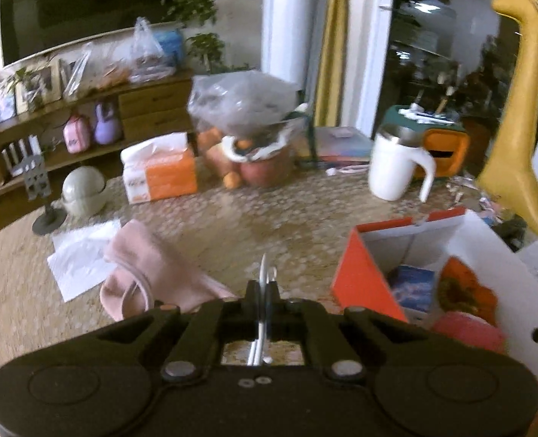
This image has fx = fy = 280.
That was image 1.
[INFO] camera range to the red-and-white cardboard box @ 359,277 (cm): 28.0
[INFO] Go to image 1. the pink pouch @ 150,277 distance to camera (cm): 29.0
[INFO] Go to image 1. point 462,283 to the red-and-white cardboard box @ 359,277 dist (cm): 17.2
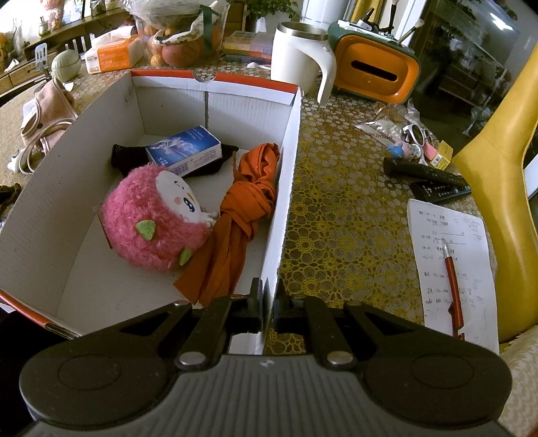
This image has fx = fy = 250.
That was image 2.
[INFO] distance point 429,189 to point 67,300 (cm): 47.6
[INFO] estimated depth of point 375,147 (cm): 37.6
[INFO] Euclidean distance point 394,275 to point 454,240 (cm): 13.5
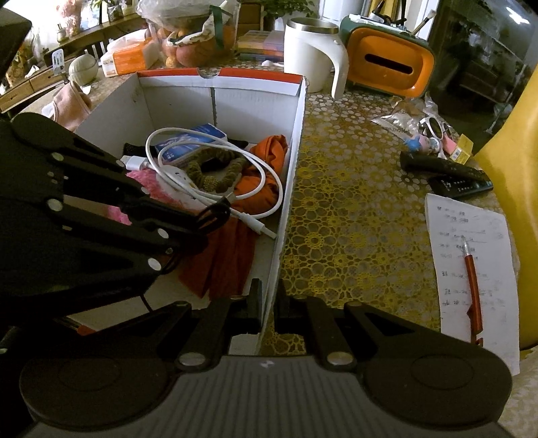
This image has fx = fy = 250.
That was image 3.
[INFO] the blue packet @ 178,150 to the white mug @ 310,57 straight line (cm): 27.3
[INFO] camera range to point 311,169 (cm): 30.4
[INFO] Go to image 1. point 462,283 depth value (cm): 30.9
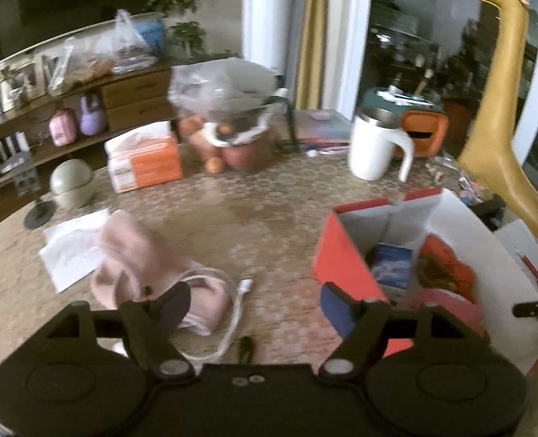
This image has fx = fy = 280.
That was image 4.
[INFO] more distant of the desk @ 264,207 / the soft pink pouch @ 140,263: desk
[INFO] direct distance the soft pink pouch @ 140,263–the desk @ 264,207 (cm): 22.7
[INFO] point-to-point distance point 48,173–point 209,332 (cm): 166.7
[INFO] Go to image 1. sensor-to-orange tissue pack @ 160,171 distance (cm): 45.3
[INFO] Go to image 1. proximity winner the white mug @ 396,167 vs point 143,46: white mug @ 396,167
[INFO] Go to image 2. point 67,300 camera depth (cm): 17.6
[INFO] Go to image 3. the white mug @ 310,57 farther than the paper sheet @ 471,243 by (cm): 9.1
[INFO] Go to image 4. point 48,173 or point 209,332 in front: point 209,332
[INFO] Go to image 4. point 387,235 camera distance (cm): 36.4
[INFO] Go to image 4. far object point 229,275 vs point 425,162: point 425,162
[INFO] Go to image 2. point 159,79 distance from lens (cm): 23.9
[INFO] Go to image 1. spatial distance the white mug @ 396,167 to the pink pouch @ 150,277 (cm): 43.9
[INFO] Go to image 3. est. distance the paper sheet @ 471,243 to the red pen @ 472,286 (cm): 6.8
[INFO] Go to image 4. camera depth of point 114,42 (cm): 118.6
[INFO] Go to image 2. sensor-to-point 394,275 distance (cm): 25.9
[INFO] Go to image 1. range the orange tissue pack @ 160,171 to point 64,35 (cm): 151.4
